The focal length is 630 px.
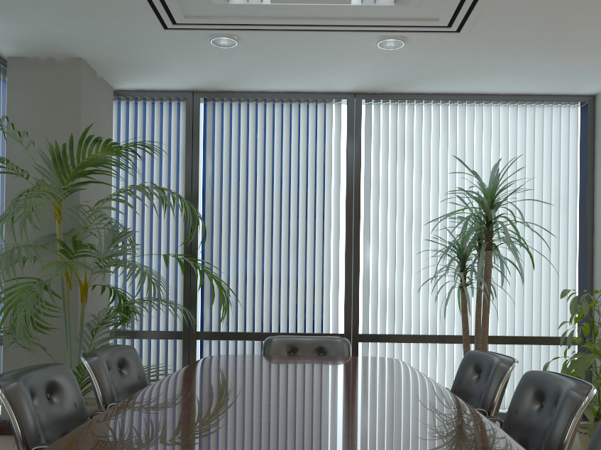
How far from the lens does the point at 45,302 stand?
459 centimetres

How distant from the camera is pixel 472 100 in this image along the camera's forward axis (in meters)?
5.95

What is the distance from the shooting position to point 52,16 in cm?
442

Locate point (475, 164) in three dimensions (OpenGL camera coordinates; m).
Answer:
(1.67, 0.57, -6.02)

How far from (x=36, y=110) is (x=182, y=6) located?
172cm

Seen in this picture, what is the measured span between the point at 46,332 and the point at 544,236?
4.52 m

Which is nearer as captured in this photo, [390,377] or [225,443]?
[225,443]

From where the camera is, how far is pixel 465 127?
6.01 meters

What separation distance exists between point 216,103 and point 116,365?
3218 millimetres

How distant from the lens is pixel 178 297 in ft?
19.6

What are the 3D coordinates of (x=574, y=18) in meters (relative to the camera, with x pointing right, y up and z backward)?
(1.83, 1.37, -4.28)

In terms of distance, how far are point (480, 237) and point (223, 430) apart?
3.75m

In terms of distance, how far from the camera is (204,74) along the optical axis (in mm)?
5534

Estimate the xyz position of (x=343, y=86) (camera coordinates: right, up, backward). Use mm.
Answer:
(388, 1249, -5812)

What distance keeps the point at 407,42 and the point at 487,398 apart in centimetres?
273

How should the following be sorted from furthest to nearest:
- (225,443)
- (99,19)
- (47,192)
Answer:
(99,19) → (47,192) → (225,443)

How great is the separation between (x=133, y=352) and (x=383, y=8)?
2.71 metres

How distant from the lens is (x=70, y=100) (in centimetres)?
516

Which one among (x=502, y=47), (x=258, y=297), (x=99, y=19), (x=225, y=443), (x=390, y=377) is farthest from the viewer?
(x=258, y=297)

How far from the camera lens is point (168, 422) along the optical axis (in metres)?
2.18

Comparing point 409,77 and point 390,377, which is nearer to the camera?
point 390,377

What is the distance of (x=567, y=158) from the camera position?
597cm

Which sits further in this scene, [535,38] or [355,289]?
[355,289]
